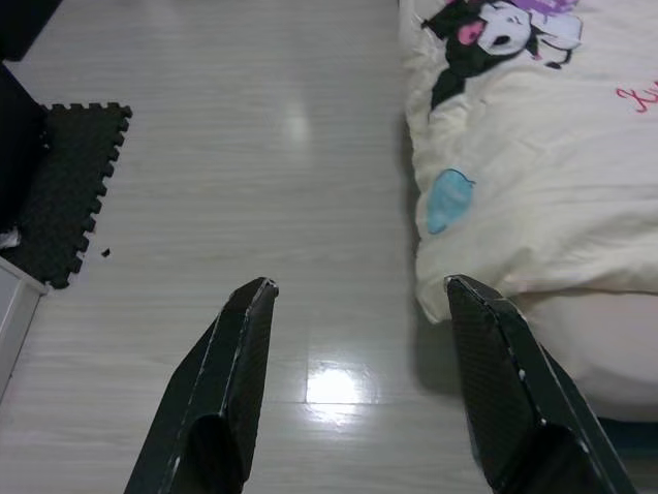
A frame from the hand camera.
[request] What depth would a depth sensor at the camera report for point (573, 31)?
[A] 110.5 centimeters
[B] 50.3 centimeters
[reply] B
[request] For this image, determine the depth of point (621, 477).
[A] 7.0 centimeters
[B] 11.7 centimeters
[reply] A
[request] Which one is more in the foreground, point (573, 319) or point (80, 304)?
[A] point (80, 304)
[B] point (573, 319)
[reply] B
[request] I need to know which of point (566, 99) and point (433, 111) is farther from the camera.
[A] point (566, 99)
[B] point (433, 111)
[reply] B
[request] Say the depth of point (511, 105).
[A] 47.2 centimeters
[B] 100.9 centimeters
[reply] A
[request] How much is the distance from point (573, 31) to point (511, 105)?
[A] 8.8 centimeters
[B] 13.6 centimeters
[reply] B
